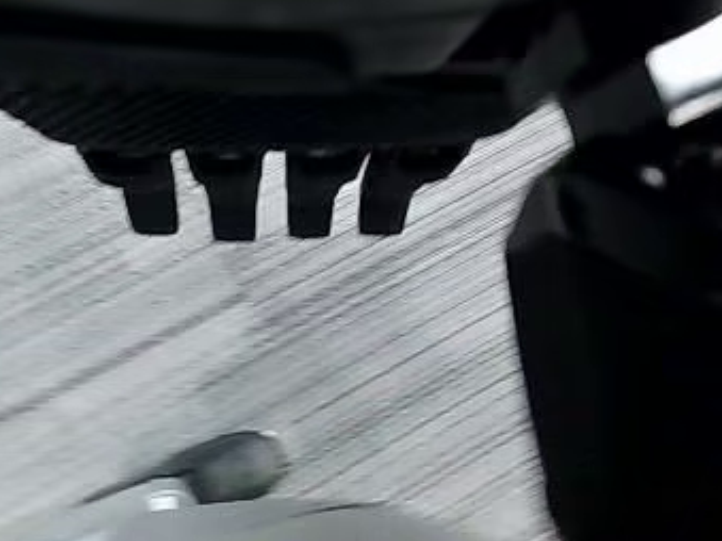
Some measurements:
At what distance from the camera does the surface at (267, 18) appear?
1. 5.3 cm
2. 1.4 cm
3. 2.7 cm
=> 1. 5.3 cm
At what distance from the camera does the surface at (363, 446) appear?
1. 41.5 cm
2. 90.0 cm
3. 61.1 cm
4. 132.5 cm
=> 3. 61.1 cm
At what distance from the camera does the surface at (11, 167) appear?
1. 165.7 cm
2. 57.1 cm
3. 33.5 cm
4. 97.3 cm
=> 2. 57.1 cm
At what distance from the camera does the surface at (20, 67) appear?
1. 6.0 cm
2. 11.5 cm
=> 1. 6.0 cm
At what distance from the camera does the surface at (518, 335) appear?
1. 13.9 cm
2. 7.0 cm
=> 2. 7.0 cm
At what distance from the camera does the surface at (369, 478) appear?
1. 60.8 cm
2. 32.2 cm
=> 1. 60.8 cm
